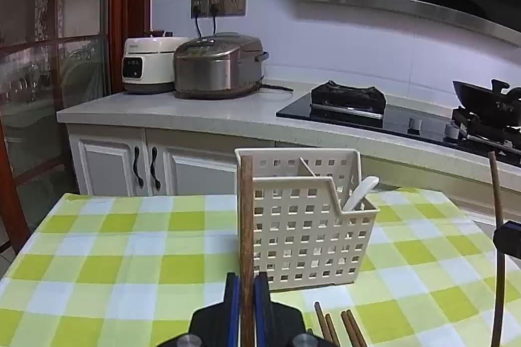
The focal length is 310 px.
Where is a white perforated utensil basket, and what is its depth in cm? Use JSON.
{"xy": [308, 242], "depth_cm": 32.0}
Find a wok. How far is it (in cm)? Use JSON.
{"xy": [501, 110], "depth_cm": 59.9}
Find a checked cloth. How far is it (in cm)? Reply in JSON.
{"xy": [110, 278], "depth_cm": 36.0}
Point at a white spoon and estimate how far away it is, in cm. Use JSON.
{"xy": [370, 183], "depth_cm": 33.5}
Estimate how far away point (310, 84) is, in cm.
114.2
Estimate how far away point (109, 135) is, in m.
0.89
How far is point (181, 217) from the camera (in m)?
0.49
